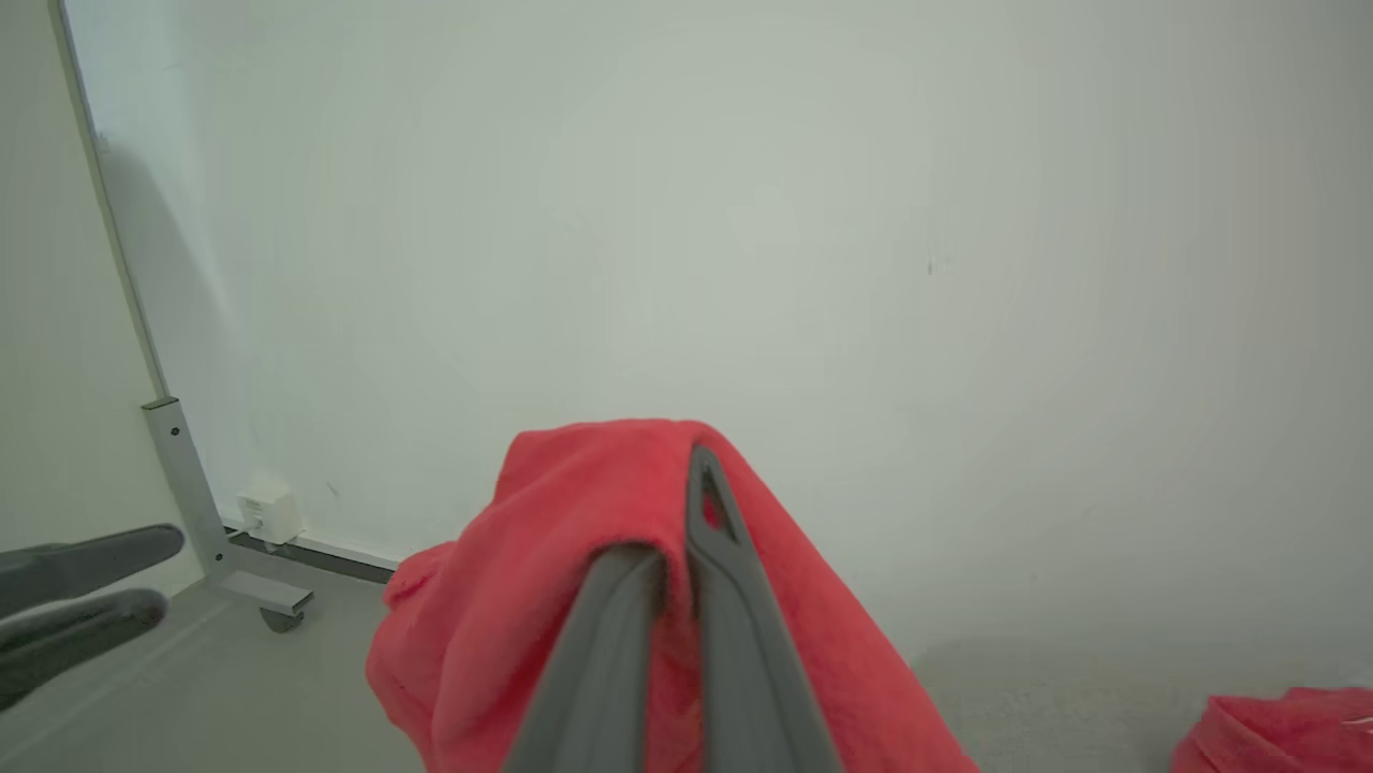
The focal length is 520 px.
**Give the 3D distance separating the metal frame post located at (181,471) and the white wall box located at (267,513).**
about 0.170 m

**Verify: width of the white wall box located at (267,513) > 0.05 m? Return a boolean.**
true

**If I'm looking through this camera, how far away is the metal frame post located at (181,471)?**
about 0.739 m

